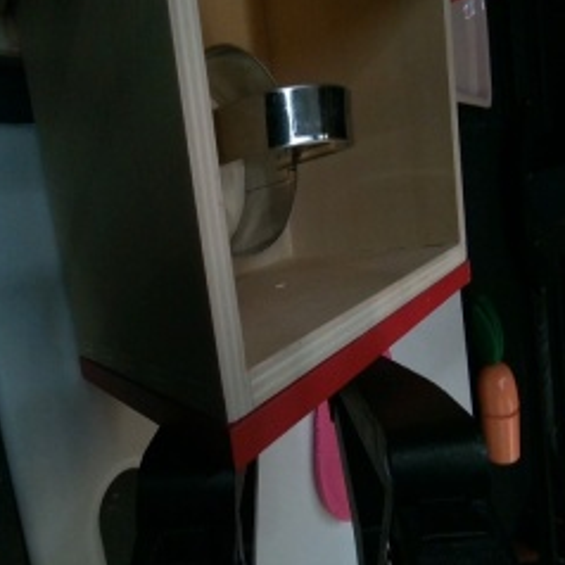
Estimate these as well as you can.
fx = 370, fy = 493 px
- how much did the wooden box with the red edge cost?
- can't tell from a photo
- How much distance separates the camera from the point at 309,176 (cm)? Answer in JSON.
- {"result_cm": 17.1}
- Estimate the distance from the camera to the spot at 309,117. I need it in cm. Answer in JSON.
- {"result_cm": 12.1}
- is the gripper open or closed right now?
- it's open, with a gap between the two black fingers.
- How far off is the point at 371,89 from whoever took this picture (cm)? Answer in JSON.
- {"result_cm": 14.9}
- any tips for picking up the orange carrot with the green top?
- grip it gently around the orange part
